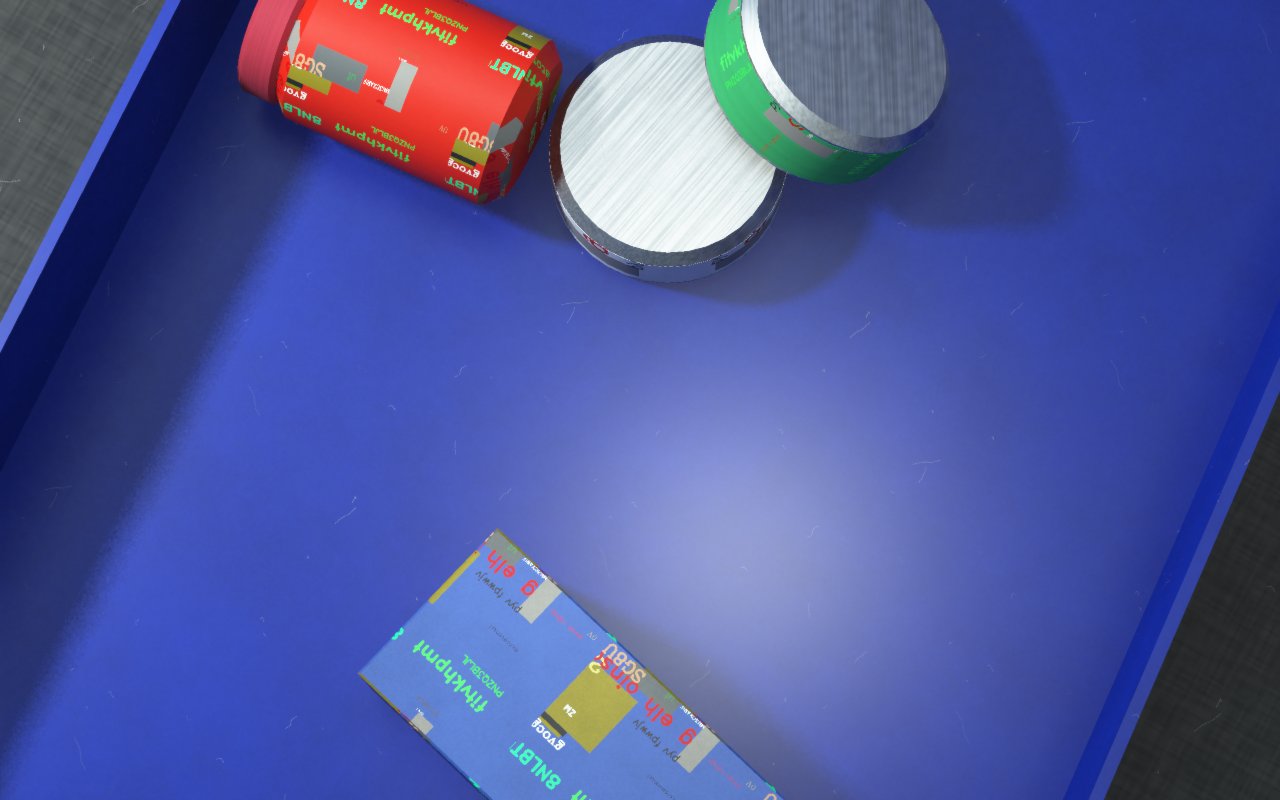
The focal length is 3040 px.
**Question:** Less than 400 mm between the lens and the jar at x=409, y=84? Yes or no?
**Answer:** No

**Question:** The can at x=657, y=165 is how far from the camera in mm? A rough figure will do. Just the number.
**Answer:** 1072

**Question:** i need the depth for point x=353, y=546
I need it in mm. A rough figure will do. Just the number.
**Answer:** 1082

